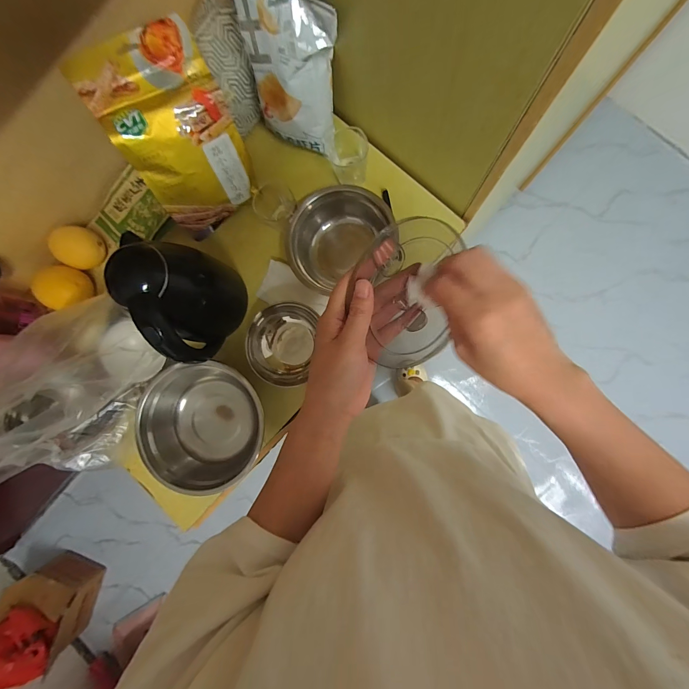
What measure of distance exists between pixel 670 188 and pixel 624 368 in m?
0.750

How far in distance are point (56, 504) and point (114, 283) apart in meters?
1.823

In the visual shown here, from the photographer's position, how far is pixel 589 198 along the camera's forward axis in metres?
1.345

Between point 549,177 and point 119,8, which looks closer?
point 119,8

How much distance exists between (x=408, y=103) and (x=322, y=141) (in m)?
0.171

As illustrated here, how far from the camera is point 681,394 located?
1.294 meters

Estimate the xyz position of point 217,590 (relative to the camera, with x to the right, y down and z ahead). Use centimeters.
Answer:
(-10.2, 19.9, 25.5)

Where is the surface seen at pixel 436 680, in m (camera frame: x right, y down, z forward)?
(0.046, 0.170, 0.158)

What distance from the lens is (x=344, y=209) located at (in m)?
0.534

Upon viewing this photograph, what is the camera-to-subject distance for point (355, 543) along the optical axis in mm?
241

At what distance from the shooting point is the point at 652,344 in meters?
1.309

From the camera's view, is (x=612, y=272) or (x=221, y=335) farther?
(x=612, y=272)

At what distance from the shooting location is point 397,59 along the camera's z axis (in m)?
0.429

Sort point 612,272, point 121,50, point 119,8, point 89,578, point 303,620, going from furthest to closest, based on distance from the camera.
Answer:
1. point 89,578
2. point 612,272
3. point 119,8
4. point 121,50
5. point 303,620

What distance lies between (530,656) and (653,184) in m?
1.819

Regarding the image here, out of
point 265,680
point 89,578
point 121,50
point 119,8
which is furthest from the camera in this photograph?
point 89,578

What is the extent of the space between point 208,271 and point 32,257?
1.273 feet

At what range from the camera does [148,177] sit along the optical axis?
1.626 feet

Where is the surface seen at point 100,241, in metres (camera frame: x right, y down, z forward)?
(-0.490, -0.207, 0.648)

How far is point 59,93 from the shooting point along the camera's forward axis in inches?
22.26

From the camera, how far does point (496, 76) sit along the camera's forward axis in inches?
13.38

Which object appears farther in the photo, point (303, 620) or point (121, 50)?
point (121, 50)

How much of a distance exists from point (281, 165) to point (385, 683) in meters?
0.724
